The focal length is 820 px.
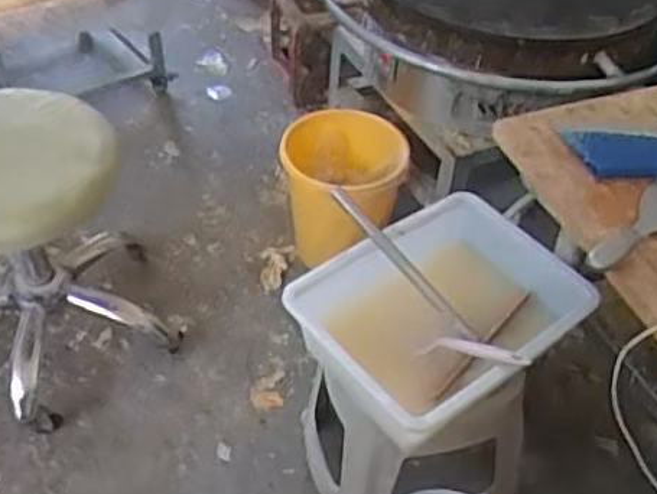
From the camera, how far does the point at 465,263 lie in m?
1.14

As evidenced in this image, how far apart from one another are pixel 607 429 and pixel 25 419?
101.0 cm

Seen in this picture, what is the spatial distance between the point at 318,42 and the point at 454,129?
0.67 m

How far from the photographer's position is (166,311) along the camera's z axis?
164.4cm

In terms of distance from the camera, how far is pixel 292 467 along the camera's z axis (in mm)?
1365

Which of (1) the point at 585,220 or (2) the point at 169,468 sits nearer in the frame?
(1) the point at 585,220

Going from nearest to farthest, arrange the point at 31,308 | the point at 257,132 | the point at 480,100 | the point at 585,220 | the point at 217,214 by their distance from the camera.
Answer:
the point at 585,220
the point at 480,100
the point at 31,308
the point at 217,214
the point at 257,132

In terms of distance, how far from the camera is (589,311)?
3.509ft

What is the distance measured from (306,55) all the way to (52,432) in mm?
1035

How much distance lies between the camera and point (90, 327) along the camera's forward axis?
5.165 ft

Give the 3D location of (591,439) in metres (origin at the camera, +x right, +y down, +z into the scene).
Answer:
(0.452, 0.332, 1.391)

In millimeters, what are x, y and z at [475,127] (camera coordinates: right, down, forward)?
(251, -203, 1377)

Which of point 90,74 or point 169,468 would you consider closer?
point 169,468

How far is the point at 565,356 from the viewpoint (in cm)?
147.9

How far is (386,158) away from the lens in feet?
5.01

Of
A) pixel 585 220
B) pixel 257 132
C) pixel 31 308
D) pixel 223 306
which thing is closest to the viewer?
pixel 585 220

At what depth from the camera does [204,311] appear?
1.62 metres

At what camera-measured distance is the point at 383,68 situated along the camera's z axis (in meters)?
1.40

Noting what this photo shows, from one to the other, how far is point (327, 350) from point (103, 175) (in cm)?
47.1

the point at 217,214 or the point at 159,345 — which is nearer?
the point at 159,345

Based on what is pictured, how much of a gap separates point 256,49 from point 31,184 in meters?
1.12

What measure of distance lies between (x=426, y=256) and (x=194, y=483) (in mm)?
549

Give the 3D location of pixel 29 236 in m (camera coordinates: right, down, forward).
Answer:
(-0.418, -0.015, 1.167)
